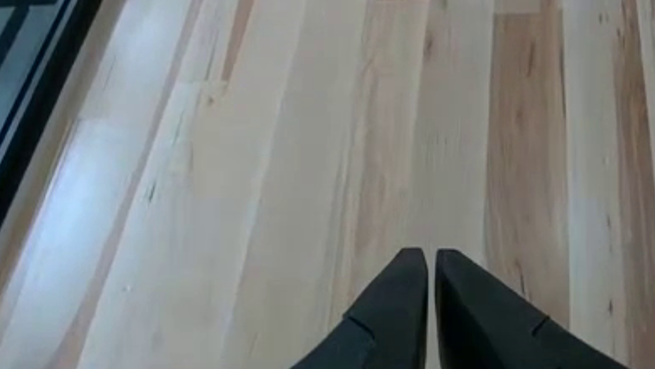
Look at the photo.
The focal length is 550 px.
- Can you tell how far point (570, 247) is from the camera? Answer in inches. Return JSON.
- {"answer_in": 10.5}
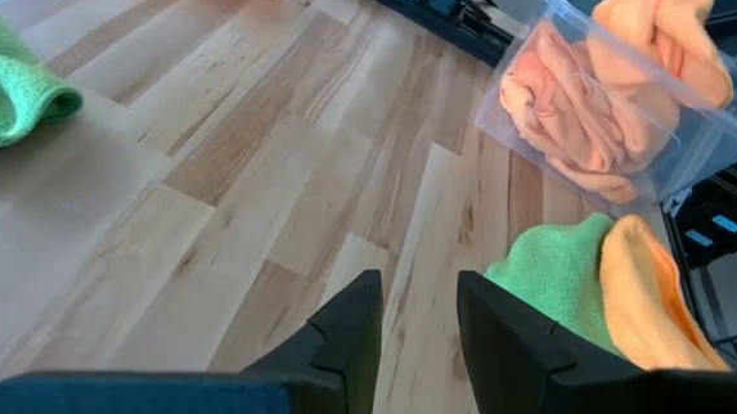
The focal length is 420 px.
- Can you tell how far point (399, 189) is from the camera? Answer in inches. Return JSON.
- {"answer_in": 14.0}
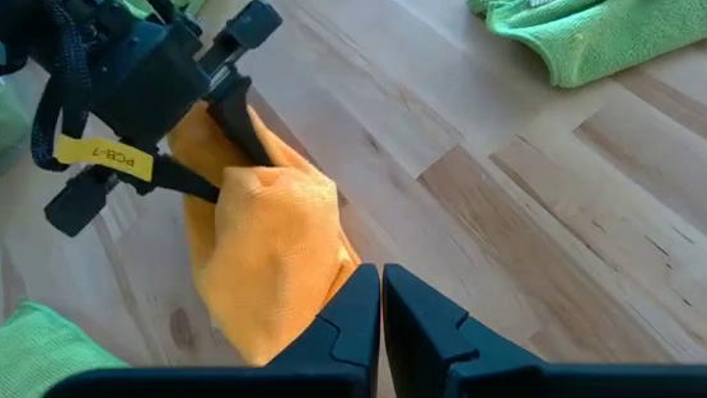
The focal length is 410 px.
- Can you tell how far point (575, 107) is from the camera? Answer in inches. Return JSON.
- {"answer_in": 10.5}
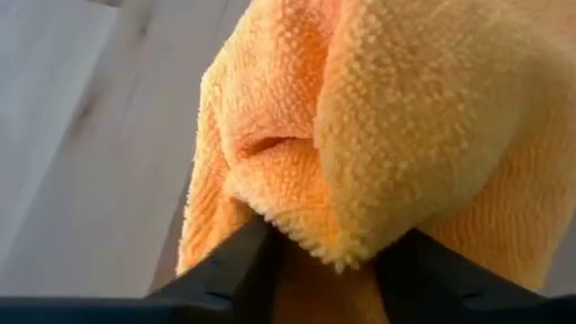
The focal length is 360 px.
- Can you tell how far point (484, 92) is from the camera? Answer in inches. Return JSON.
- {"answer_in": 2.9}
